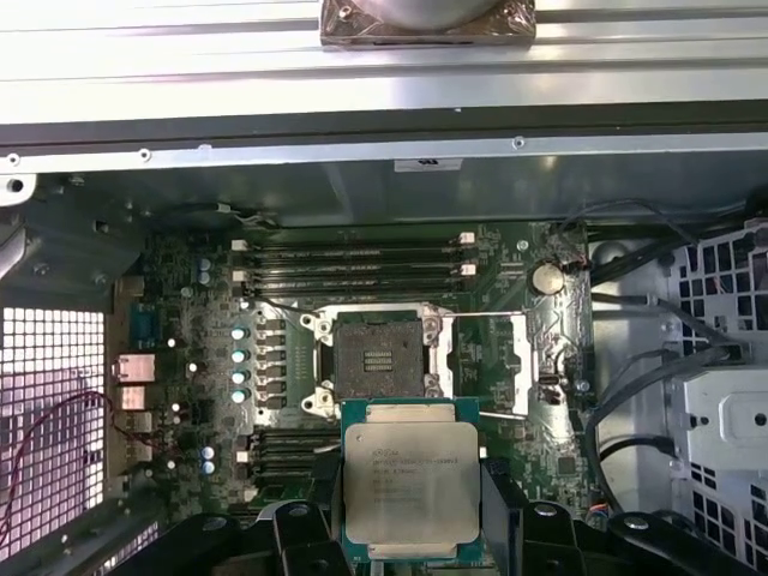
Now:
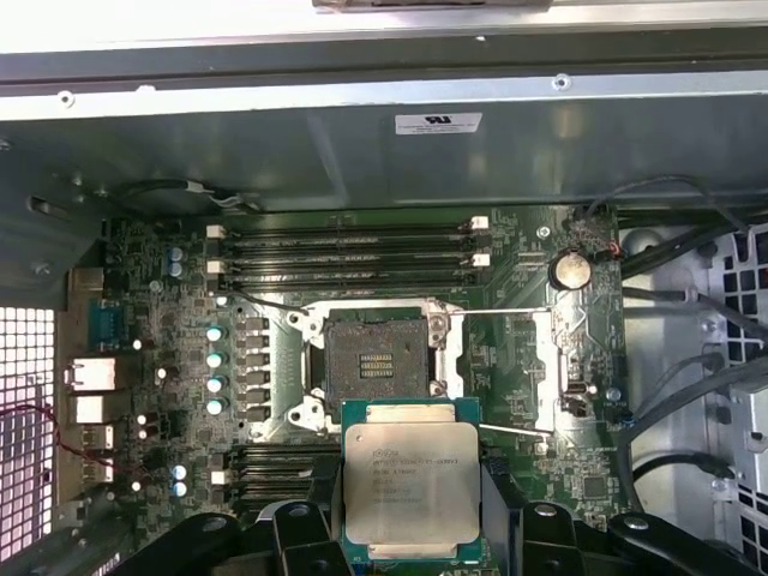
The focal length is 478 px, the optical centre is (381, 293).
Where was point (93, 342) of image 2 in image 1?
[132, 340]
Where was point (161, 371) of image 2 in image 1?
[192, 365]
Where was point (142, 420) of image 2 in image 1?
[176, 408]
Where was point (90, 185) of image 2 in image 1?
[138, 208]
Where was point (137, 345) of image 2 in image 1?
[171, 343]
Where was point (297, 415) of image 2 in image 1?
[309, 404]
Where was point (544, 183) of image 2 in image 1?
[522, 204]
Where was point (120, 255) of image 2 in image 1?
[155, 264]
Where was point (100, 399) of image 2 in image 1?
[141, 389]
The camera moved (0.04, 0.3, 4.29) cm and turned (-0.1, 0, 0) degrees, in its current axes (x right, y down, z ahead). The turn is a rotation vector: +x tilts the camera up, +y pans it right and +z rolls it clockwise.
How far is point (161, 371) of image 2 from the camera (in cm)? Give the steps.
Same point in image 1: (192, 365)
Lens distortion: small
With the camera's turn undone = (192, 365) rotated by (0.1, 0, 0) degrees = (192, 364)
Shift in x = 192 - 161 = 31 px
Pixels from centre = 192 - 381 = -189 px
Depth = (focal length · move right - pixels from centre · move ahead) / shift = (478 · 0.04 - (-189) · 4.29) / 31 = (19.12 - (-810.81)) / 31 = 829.93 / 31 = 26.8 cm
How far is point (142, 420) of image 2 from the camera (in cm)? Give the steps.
Same point in image 1: (176, 408)
Lens distortion: small
With the camera's turn undone = (176, 408) rotated by (0.1, 0, 0) degrees = (176, 407)
Shift in x = 176 - 142 = 34 px
Pixels from centre = 176 - 381 = -205 px
Depth = (focal length · move right - pixels from centre · move ahead) / shift = (478 · 0.04 - (-205) · 4.29) / 34 = (19.12 - (-879.45)) / 34 = 898.57 / 34 = 26.4 cm
